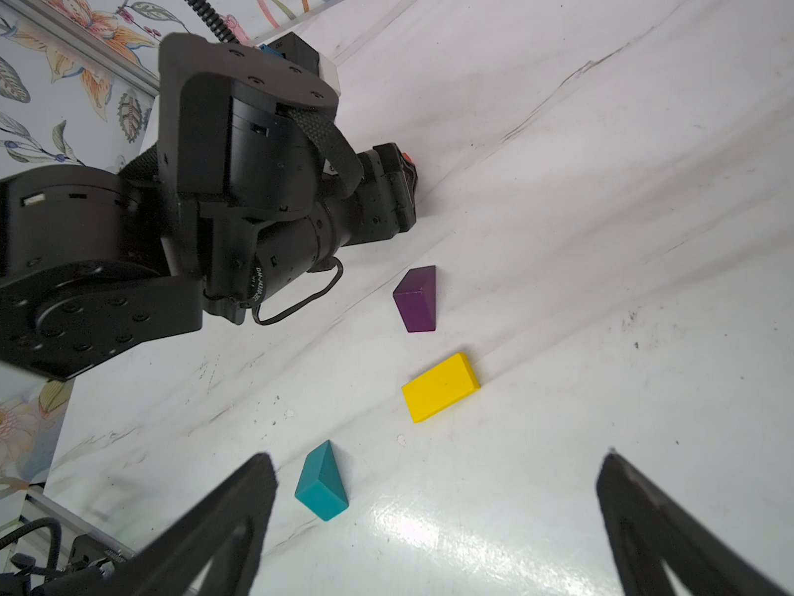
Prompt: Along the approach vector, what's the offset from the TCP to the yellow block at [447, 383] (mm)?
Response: 144 mm.

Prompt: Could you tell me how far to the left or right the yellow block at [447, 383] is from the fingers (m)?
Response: Right 0.013 m.

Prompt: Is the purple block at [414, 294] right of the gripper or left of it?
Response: Left.

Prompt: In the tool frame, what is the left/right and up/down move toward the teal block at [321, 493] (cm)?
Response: Left 9.5 cm; down 19.7 cm.

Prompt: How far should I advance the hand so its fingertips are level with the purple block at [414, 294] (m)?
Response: 0.189 m.

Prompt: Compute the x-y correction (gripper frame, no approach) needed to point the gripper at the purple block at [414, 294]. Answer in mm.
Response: Left 14 mm; down 50 mm.

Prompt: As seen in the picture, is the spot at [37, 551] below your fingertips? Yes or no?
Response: Yes.

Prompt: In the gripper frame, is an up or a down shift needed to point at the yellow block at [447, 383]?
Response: Down.

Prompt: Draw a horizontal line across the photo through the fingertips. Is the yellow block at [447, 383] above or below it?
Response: Above.

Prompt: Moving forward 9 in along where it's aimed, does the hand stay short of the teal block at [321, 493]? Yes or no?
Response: No.

